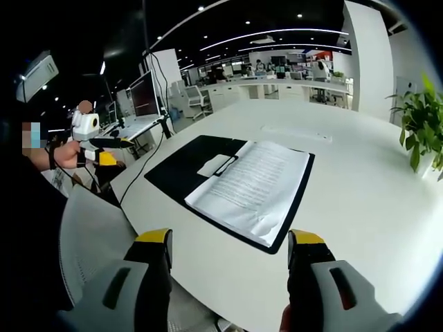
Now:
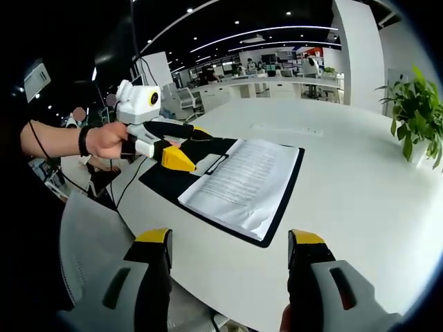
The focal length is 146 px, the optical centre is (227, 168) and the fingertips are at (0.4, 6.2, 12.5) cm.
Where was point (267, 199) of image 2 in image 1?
[276, 204]
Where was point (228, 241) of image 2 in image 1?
[235, 246]
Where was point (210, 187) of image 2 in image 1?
[218, 189]
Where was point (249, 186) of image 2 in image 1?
[259, 190]
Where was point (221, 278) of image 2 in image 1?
[227, 283]
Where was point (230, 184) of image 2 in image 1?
[240, 187]
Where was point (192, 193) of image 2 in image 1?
[199, 194]
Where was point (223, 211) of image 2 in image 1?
[232, 215]
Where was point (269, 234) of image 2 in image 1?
[278, 241]
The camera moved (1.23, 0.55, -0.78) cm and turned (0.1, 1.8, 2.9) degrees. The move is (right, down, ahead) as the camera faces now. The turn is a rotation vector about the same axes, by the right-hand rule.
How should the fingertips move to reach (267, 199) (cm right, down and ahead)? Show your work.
Same point in image 1: (276, 204)
Lens distortion: small
Corrected for the turn = (276, 204) rotated by (-0.1, -1.8, -2.9) degrees = (273, 202)
Disparity in x = 273 − 267 = 6 px, too small to triangulate
Estimated depth ≈ 27.7 cm
Right of the camera ≈ 7.9 cm
Down from the camera ≈ 6.0 cm
Offset = (right, down, depth) − fingertips = (7.9, 6.0, 27.7) − (0.4, 6.2, 12.5) = (7.5, -0.2, 15.2) cm
Between the fingers? no
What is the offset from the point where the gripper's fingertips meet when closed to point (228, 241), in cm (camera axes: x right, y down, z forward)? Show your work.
Same point in image 1: (235, 246)
Lens distortion: small
Corrected for the turn = (235, 246) rotated by (-0.1, -1.8, -2.9) degrees = (234, 246)
Disparity in x = 234 − 228 = 6 px, too small to triangulate
Estimated depth ≈ 23.5 cm
Right of the camera ≈ 0.2 cm
Down from the camera ≈ 12.8 cm
Offset = (right, down, depth) − fingertips = (0.2, 12.8, 23.5) − (0.4, 6.2, 12.5) = (-0.2, 6.6, 11.0) cm
Between the fingers? no
